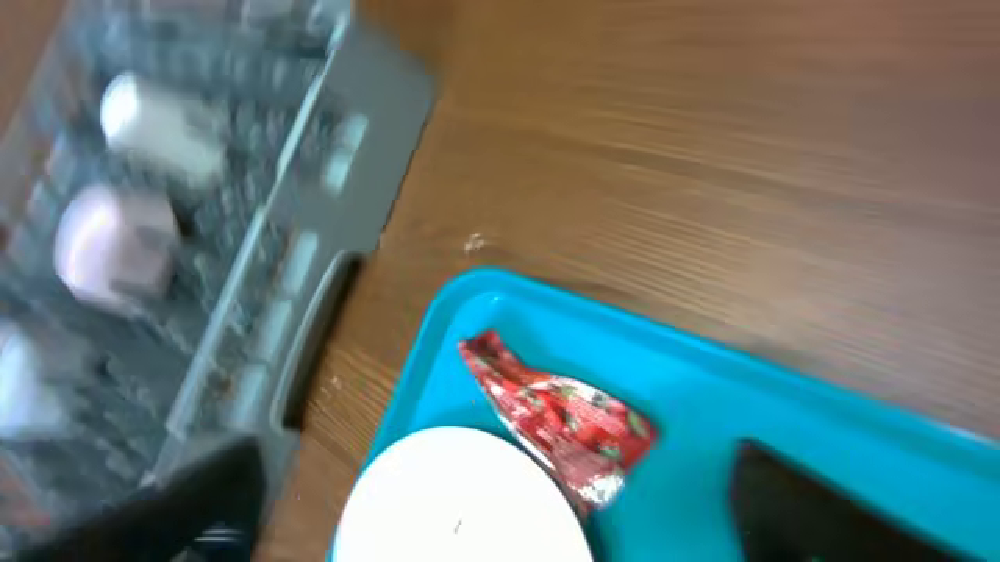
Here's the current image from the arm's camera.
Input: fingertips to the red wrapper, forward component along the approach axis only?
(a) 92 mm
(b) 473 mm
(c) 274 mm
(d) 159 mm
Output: d
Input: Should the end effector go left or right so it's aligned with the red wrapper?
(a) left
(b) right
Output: b
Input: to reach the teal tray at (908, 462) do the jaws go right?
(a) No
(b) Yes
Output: b
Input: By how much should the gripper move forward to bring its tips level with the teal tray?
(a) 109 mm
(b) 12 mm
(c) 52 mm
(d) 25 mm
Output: a
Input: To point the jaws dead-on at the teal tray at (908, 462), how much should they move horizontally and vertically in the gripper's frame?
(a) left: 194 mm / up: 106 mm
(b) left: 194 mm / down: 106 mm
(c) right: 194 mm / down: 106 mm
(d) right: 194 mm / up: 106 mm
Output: c
